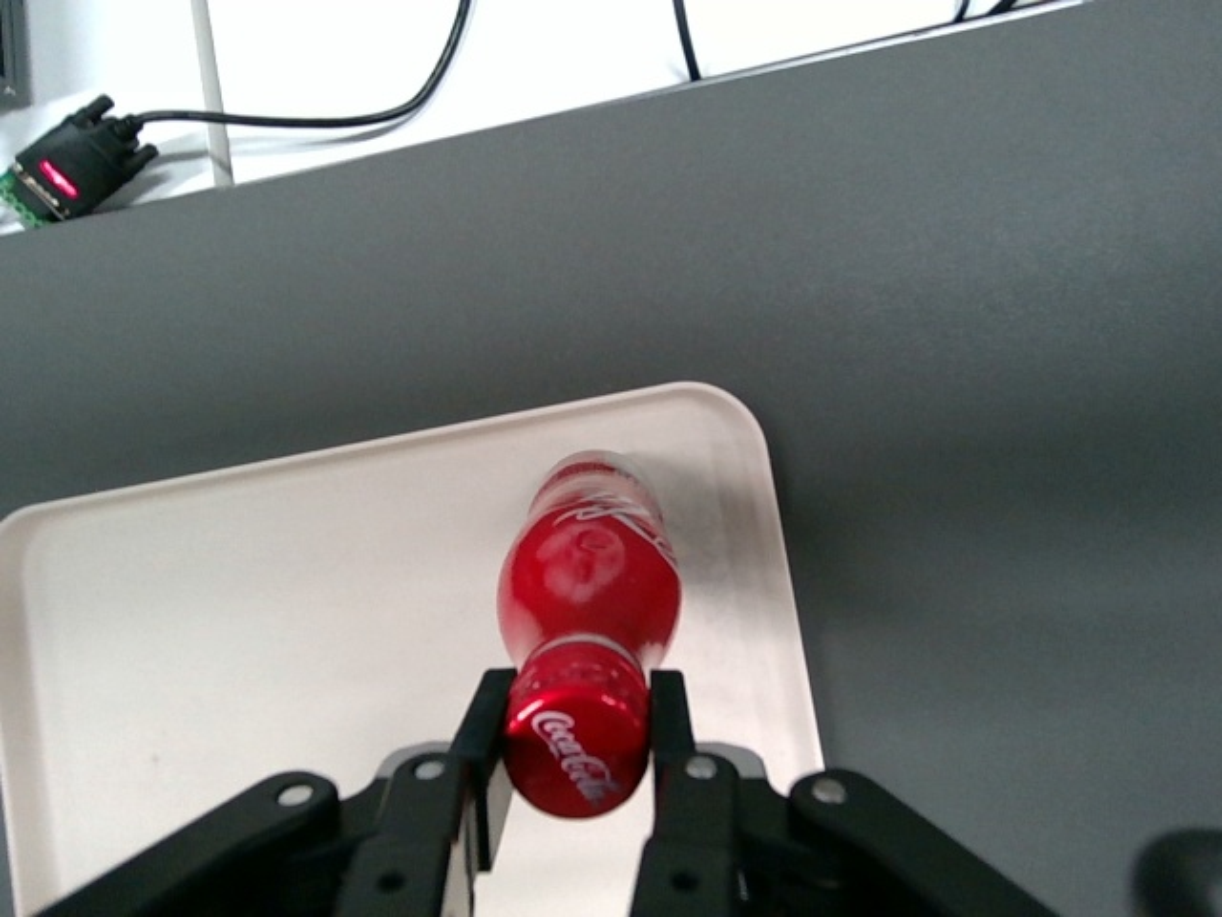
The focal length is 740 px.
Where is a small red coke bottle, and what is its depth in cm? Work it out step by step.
Position in the image: (587, 597)
Endpoints: (503, 634), (671, 634)
Size in pixels = 671 - 503 = 168 px
True size ≈ 4.2 cm
Distance from the camera = focal length × true size / size in pixels = 740 × 4.2 / 168 = 18.5 cm
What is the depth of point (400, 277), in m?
0.34
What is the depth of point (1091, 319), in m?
0.30
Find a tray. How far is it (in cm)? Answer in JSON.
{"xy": [214, 631], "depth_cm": 34.3}
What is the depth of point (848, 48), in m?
0.33
